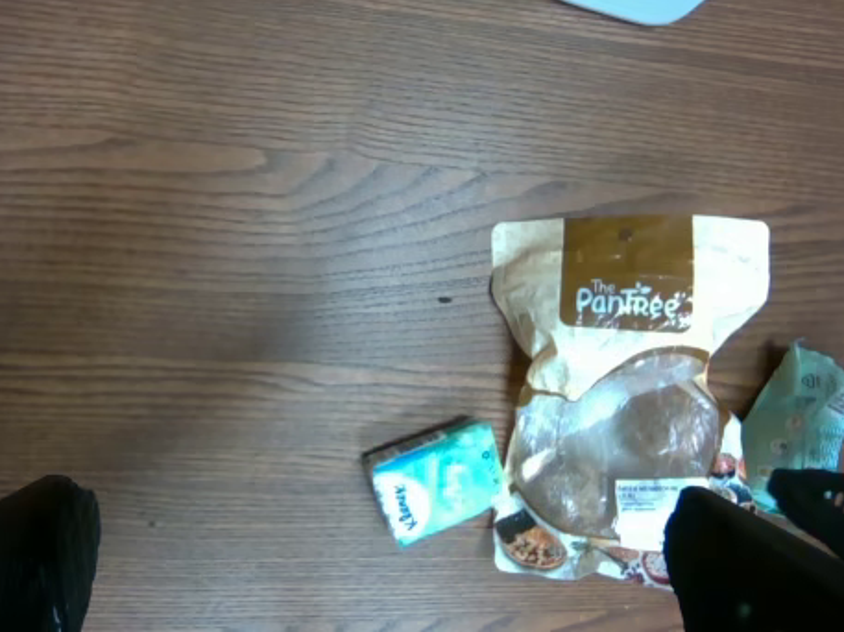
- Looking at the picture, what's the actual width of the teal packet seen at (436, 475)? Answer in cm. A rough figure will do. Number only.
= 7
